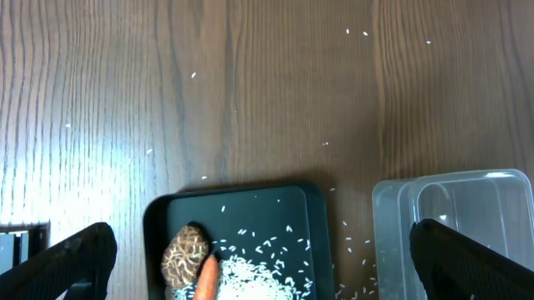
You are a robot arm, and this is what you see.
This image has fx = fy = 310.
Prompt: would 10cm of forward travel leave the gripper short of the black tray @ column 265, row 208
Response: yes

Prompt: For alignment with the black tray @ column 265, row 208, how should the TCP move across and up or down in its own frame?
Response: 0.1cm to the right, 17.1cm down

